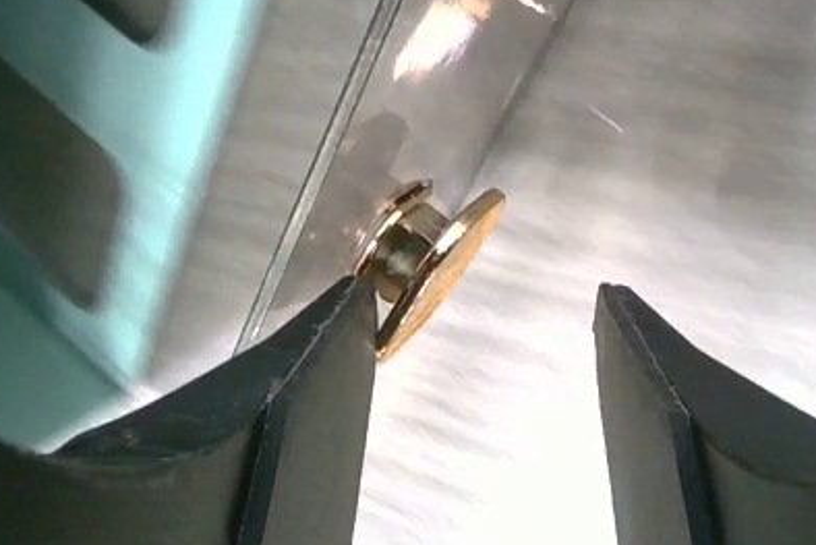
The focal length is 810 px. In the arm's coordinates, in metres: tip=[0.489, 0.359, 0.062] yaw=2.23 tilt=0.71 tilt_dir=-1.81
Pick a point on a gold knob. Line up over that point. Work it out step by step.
Gold knob: pixel (438, 257)
Going straight down, the gripper lands at: (572, 231)
Offset right in the picture ≈ -0.011 m
Offset up in the picture ≈ 0.006 m, after correcting for the viewing angle (in raw pixels, the point is below the landing spot)
Picture right, in the arm's axes = (cos(yaw), sin(yaw)) = (cos(2.23), sin(2.23)) = (-0.612, 0.790)
Picture up, in the arm's axes = (-sin(yaw), cos(yaw)) = (-0.790, -0.612)
Move = offset right × picture right + offset up × picture up = -0.011 × (-0.612, 0.790) + 0.006 × (-0.790, -0.612) = (0.002, -0.012) m
New position = tip + move = (0.489, 0.359) + (0.002, -0.012) = (0.491, 0.347) m
Length of the move = √(0.002² + (-0.012)²) = 0.012 m
Lined up already (within 0.02 m)? 0.012 < 0.02, so yes
